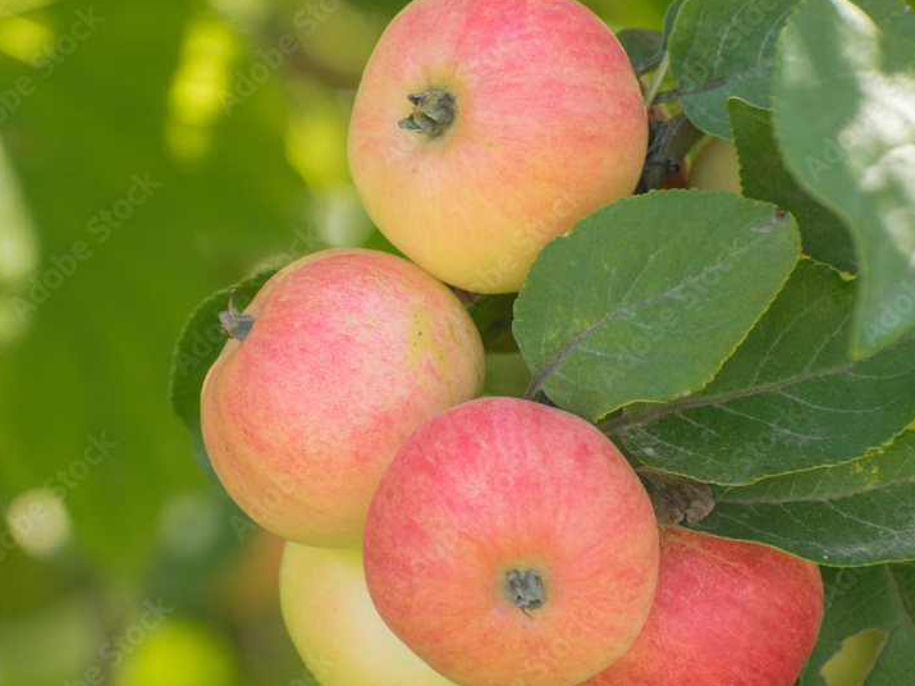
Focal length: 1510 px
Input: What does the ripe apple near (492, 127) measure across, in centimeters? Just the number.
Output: 6.0
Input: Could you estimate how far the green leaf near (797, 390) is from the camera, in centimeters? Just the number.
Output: 28.1
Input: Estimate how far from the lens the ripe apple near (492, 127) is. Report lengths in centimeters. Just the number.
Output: 29.6
